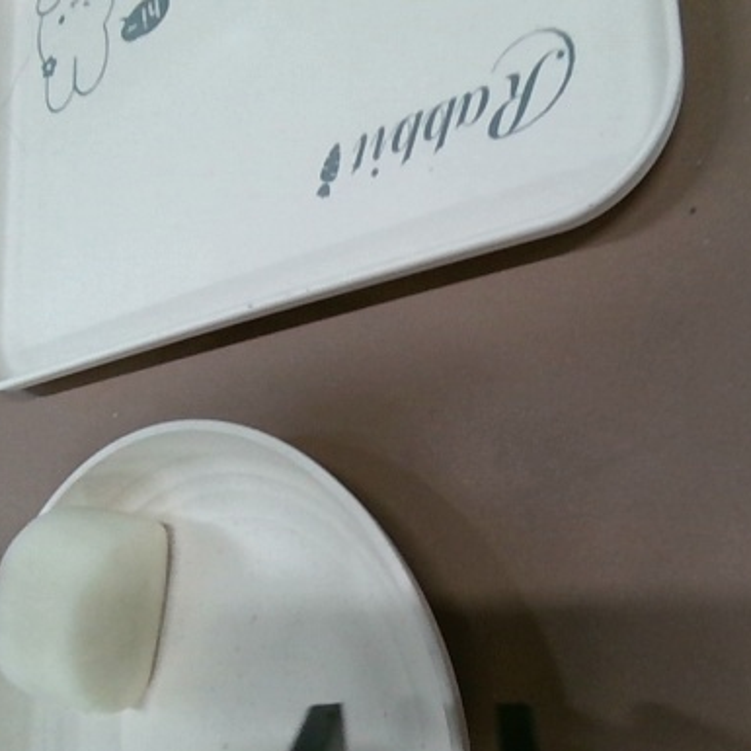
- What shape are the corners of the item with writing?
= Its visible right-hand corner is rounded.
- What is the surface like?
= It is a plain, brownish, flat surface.
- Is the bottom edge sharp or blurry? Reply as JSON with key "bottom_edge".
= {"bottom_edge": "blurry"}
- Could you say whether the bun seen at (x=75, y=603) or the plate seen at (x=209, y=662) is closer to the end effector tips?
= plate
